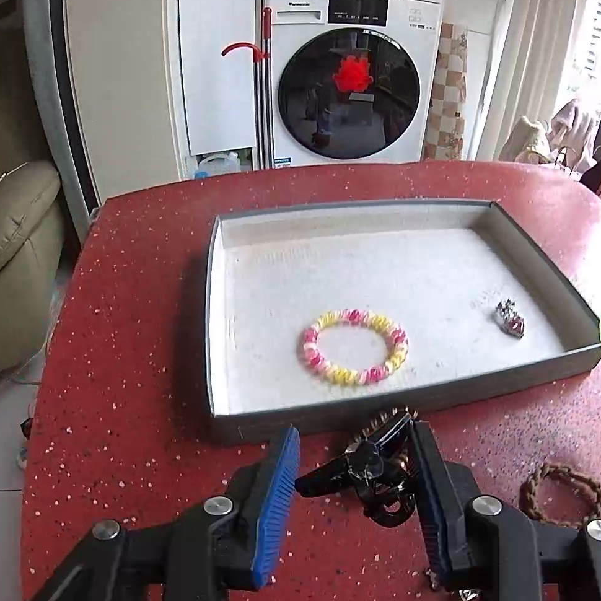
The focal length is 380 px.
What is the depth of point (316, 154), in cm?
125.0
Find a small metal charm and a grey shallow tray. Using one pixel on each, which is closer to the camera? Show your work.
Small metal charm: pixel (512, 324), depth ≈ 29.0 cm
Grey shallow tray: pixel (434, 266), depth ≈ 34.4 cm
Depths: 29.0 < 34.4
Answer: small metal charm
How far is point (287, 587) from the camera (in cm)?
16.6
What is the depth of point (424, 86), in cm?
114.7
